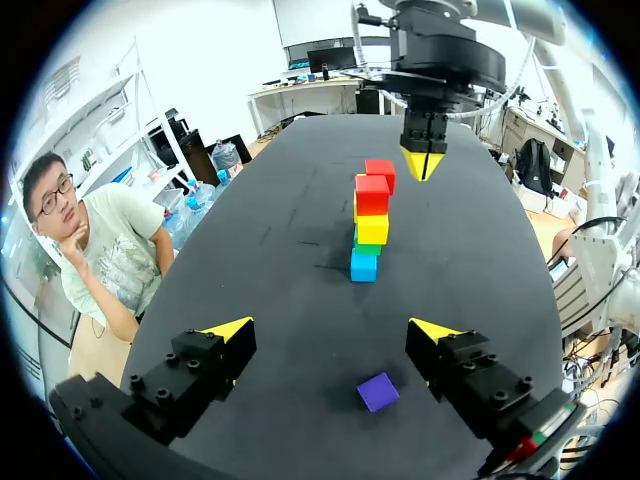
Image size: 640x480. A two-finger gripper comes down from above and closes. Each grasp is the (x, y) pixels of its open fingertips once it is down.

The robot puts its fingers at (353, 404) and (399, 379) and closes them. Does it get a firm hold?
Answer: Yes

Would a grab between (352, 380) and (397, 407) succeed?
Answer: Yes

